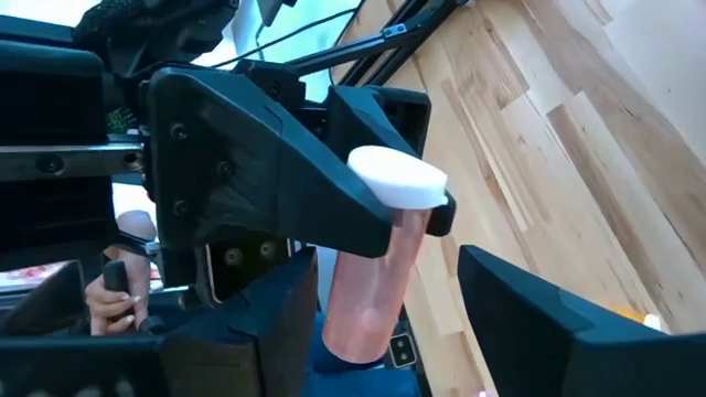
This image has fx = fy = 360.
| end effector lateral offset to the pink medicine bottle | left by 0.7 centimeters |
